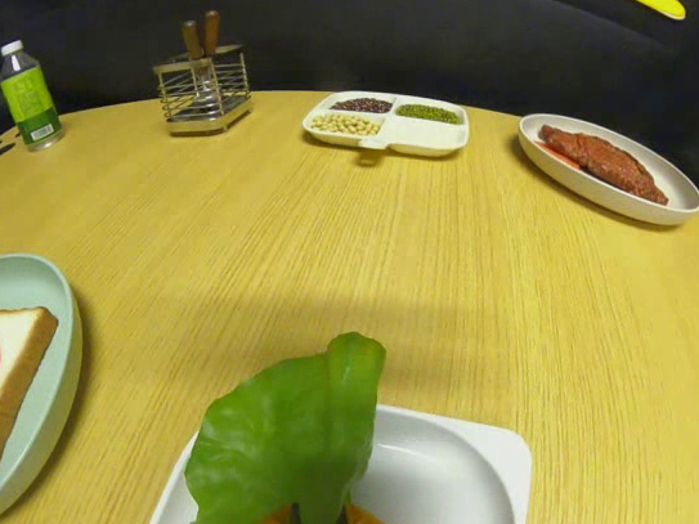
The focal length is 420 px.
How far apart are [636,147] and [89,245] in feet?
1.881

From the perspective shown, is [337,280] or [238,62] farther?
[238,62]

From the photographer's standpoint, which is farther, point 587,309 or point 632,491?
point 587,309

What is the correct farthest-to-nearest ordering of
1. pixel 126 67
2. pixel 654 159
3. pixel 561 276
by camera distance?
pixel 126 67, pixel 654 159, pixel 561 276

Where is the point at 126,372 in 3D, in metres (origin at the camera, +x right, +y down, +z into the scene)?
(-0.118, 0.062, 0.193)

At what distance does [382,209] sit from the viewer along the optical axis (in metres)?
0.316

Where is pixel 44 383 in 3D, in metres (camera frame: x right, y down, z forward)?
(-0.169, 0.067, 0.180)

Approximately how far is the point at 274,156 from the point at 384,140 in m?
0.104

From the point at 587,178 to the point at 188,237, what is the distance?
0.317 m

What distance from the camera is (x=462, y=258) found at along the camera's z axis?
0.889ft

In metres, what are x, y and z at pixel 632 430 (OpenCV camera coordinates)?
(0.152, 0.090, 0.168)

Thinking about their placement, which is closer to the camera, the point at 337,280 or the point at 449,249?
the point at 337,280

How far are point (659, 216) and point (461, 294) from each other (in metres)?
0.227

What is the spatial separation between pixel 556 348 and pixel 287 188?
9.52 inches

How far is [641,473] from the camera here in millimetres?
147

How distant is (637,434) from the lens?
16.6 cm

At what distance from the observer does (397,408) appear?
166mm

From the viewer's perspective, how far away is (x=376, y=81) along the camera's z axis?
585 mm

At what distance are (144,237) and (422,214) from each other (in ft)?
0.679

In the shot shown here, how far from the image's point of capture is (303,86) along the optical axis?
60.7cm

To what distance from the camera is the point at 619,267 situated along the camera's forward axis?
276mm

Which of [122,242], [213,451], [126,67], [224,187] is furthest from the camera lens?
[126,67]

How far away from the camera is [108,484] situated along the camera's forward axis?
0.141m
